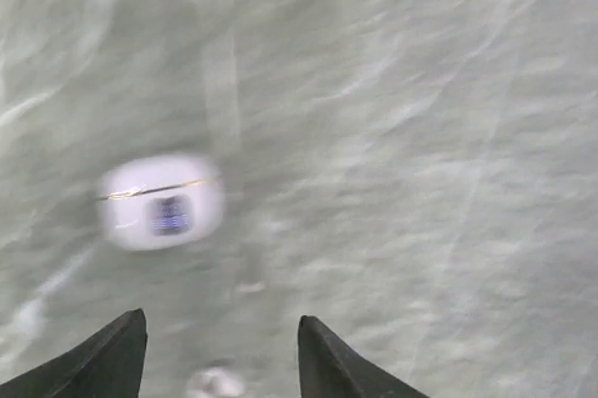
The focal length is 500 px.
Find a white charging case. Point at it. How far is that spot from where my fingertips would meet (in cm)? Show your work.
Where the fingertips would meet: pixel (221, 323), depth ≈ 14.9 cm
White charging case: pixel (159, 202), depth ≈ 23.5 cm
Forward = object depth − fingertip depth = 23.5 − 14.9 = 8.6 cm
Right of the fingertips ≈ -3.3 cm
Down from the fingertips ≈ -4.6 cm
Total distance = √(forward² + right² + down²) = √(8.6² + (-3.3)² + (-4.6)²) = 10.3 cm
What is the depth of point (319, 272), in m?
0.31
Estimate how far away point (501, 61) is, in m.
0.34
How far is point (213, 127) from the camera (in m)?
0.26
